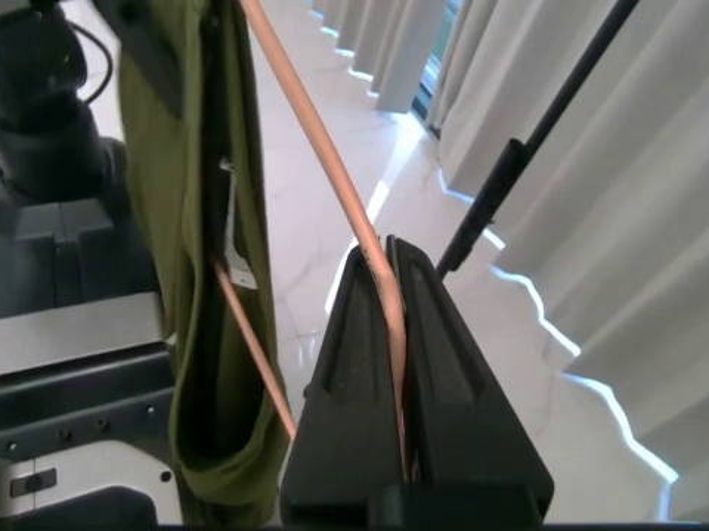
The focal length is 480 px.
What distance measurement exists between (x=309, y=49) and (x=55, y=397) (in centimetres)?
230.7

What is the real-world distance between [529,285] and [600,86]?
2.138ft

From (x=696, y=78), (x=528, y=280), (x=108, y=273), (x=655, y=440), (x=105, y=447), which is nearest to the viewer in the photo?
(x=105, y=447)

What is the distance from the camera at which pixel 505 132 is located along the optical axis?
5.330ft

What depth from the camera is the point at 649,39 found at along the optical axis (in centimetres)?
115.4

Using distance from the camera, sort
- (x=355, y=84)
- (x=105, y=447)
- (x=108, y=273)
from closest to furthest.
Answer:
(x=105, y=447), (x=108, y=273), (x=355, y=84)

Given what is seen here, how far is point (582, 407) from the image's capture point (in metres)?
1.377

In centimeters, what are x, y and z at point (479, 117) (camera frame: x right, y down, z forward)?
(43.6, -52.0, 167.7)

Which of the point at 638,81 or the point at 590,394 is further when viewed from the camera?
the point at 590,394

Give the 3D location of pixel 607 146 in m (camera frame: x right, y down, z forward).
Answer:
(0.681, -0.320, 1.290)

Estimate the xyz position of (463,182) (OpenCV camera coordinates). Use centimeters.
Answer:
(41.2, -31.8, 183.0)

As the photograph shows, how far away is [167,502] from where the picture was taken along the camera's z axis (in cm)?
32.6

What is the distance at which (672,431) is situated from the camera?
4.060 ft

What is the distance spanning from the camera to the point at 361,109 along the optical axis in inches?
82.64

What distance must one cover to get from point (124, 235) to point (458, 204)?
5.038 feet

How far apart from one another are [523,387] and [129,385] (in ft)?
4.026

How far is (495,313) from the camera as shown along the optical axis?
1.538 meters

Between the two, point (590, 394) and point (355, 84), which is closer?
point (590, 394)

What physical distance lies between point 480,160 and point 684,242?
74.7 centimetres

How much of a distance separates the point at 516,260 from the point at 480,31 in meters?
0.819

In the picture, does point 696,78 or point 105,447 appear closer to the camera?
point 105,447

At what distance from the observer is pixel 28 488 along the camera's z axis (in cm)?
31.5

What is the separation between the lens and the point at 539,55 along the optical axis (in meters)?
1.449
